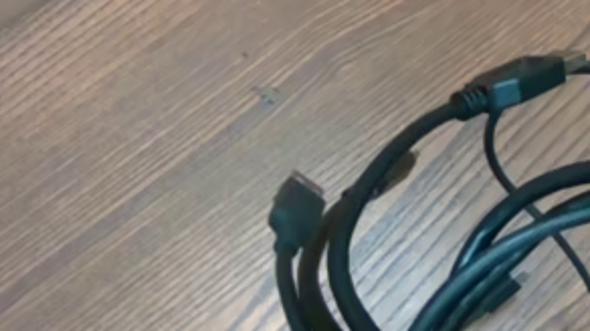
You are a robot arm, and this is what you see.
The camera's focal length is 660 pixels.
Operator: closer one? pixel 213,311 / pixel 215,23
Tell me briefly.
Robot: Pixel 213,311 is closest.
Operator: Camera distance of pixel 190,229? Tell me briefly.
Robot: Around 40.1 cm.
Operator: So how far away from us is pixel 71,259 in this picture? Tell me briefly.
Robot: It's about 40.5 cm away.
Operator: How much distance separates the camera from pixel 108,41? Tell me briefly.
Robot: The camera is 47.2 cm from pixel 108,41.
